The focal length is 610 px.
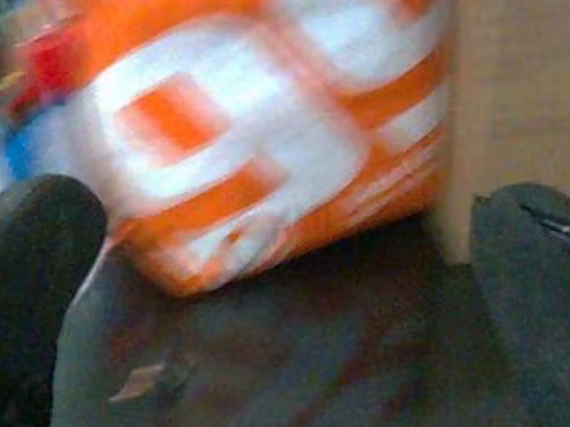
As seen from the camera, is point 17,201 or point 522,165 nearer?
point 17,201

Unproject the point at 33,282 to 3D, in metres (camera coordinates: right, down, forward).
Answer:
(-0.033, 0.009, 0.078)

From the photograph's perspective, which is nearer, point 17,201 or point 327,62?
point 17,201

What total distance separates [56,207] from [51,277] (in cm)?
1.0

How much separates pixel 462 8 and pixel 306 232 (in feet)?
0.71

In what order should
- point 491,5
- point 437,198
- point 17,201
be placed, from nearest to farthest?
point 17,201, point 491,5, point 437,198

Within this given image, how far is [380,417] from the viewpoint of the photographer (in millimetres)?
408

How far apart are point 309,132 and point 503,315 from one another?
0.39 meters

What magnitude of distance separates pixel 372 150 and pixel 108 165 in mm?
214

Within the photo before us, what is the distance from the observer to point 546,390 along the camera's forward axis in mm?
82

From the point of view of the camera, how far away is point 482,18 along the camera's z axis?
17.67 inches

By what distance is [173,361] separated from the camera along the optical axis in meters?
0.45

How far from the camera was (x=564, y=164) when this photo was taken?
0.49 meters

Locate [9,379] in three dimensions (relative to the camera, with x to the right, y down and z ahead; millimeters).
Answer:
(-32, 19, 70)

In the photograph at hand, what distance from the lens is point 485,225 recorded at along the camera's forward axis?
0.10 metres

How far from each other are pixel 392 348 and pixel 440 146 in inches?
7.33

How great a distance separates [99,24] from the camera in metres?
0.43

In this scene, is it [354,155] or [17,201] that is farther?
[354,155]

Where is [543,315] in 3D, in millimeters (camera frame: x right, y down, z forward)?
(33, 13, 83)

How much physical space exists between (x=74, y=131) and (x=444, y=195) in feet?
1.13

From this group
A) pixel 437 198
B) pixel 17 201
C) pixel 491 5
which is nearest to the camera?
pixel 17 201

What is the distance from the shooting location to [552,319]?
0.08m

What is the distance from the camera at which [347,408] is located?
16.28 inches
